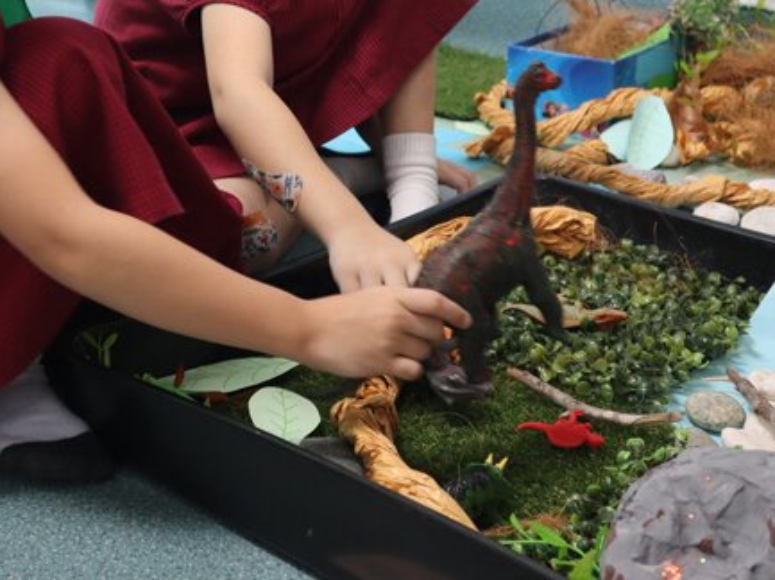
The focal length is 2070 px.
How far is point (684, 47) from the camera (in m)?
2.426
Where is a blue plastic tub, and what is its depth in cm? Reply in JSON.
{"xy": [593, 70], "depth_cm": 233.2}
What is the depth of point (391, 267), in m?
1.460
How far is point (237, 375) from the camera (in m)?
1.513
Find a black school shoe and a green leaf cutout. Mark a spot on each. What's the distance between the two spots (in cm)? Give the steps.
Black school shoe: at (49, 459), depth ≈ 145.5 cm
Green leaf cutout: at (231, 375), depth ≈ 151.2 cm
Difference in the image plane ≈ 13.9 cm
Depth difference = 151.2 − 145.5 = 5.7 cm
Total distance = √(difference in the image plane² + depth difference²) = √(13.9² + 5.7²) = 15.0 cm
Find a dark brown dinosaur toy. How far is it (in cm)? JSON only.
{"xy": [494, 256], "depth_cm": 141.7}
